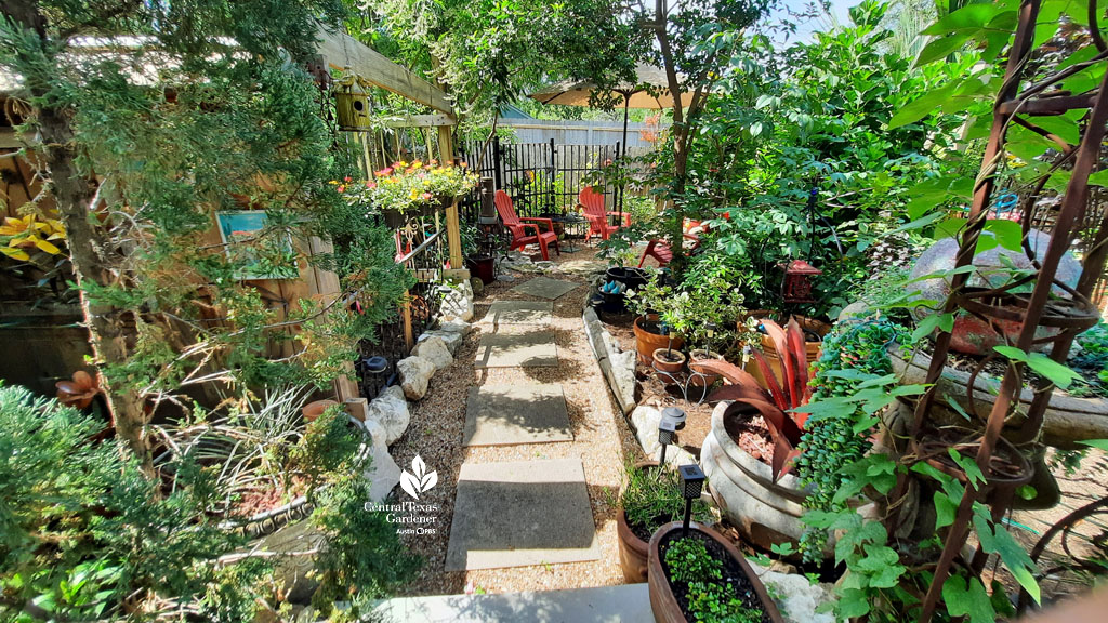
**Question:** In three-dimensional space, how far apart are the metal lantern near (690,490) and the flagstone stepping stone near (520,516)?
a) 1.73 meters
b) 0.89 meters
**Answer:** b)

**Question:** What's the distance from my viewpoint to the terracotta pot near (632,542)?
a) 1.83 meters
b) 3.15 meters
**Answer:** a)

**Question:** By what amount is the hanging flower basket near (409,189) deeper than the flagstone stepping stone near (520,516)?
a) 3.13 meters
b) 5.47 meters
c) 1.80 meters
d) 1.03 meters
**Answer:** d)

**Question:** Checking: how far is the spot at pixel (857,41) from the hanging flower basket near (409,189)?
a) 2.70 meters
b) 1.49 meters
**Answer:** a)

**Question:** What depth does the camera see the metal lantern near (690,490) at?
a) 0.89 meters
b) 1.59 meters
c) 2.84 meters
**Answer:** b)

